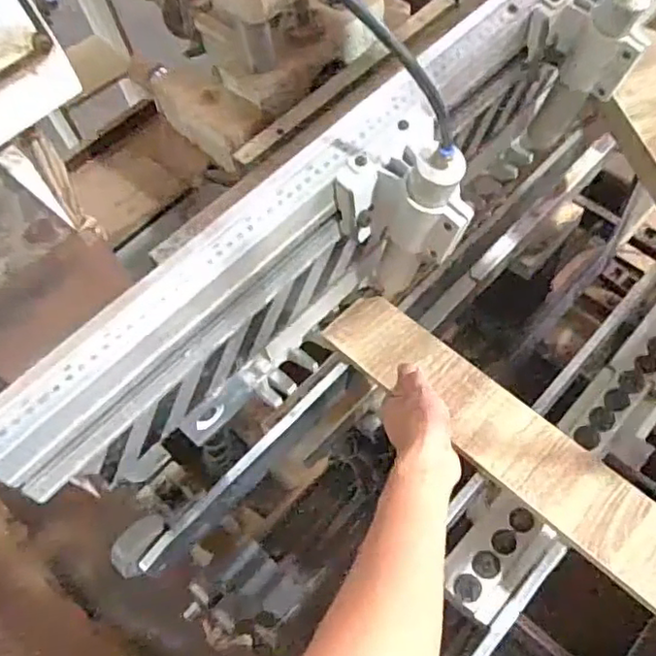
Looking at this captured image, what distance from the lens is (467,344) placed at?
1.16 m

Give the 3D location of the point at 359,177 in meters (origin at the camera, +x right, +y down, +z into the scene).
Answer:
(0.025, -0.114, 0.488)

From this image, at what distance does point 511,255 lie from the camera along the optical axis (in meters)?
0.89

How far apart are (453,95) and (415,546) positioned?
0.38 meters

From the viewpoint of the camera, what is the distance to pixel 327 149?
1.597ft

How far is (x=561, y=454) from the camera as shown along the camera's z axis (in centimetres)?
54.7

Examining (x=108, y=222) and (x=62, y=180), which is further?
(x=108, y=222)

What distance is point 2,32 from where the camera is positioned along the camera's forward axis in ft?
1.27

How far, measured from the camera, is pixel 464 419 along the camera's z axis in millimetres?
578

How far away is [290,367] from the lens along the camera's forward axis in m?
0.69

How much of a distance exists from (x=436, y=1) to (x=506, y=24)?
0.36 meters

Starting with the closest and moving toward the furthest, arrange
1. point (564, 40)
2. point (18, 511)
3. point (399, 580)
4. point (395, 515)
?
point (399, 580), point (395, 515), point (564, 40), point (18, 511)

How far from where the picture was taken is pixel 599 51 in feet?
1.90

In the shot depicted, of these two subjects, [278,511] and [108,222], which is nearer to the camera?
[278,511]

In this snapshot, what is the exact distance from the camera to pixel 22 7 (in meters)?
0.39

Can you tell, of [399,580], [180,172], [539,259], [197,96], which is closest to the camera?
[399,580]

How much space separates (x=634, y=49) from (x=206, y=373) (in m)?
0.47

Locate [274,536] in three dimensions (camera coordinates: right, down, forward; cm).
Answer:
(-8.4, 32.8, 96.7)

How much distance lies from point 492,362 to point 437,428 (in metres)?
0.67

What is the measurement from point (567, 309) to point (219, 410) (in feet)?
3.09

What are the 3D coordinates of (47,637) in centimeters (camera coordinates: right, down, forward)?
(-57.5, 63.6, 127.3)

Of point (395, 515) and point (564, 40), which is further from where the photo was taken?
point (564, 40)

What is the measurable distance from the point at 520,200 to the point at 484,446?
1.099 ft
